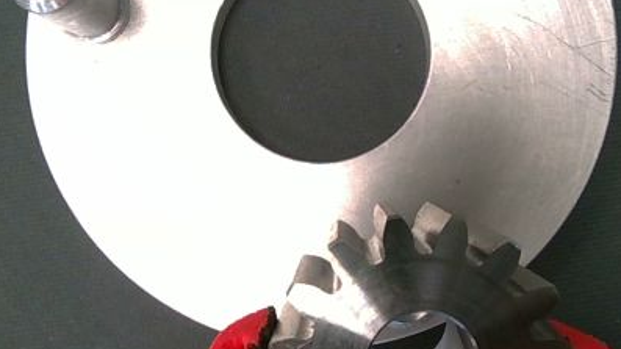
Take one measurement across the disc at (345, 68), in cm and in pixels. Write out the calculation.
Real size ≈ 13.4 cm
Opposite edges: (27, 68), (613, 68)
Size in the image = 613 - 27 = 586 px
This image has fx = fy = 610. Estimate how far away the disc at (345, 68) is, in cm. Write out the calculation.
Depth = focal length × real size / size in the image = 610 × 13.4 / 586 = 13.9 cm
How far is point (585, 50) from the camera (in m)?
0.138
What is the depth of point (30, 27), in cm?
13.7
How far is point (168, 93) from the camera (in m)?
0.138
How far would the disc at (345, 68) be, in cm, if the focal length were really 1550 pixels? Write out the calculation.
Depth = focal length × real size / size in the image = 1550 × 13.4 / 586 = 35.4 cm
